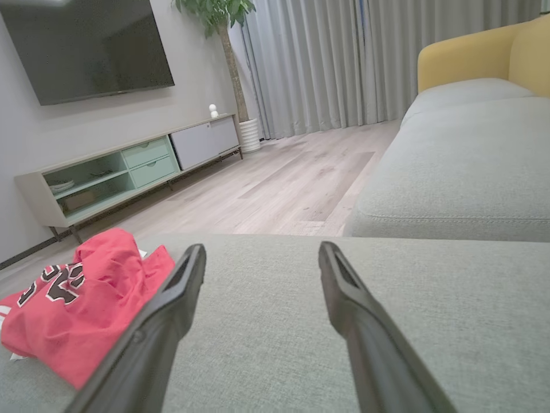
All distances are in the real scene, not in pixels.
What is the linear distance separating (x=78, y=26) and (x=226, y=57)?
1511 millimetres

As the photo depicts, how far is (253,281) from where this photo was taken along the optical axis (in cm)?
32.7

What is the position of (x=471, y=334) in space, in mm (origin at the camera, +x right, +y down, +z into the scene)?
(147, 95, 209)

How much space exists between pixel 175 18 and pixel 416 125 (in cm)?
271.4

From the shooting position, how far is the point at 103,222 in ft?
6.710

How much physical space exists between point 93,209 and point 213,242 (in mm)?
1718

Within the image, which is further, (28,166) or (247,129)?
(247,129)

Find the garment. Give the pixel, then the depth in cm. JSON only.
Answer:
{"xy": [81, 298], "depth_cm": 30.5}

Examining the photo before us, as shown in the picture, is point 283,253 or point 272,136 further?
point 272,136

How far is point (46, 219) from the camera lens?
1.691m

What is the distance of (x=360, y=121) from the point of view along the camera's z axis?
3459 mm

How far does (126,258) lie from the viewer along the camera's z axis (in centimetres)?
37.0

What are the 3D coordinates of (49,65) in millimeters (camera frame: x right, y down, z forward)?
(-1440, -904, 1755)

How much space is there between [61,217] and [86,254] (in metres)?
1.623

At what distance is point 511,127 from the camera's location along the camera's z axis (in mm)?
749

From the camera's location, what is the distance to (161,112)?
2.613 m

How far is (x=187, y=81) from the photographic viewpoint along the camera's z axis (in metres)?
2.904

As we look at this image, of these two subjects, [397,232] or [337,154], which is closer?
[397,232]
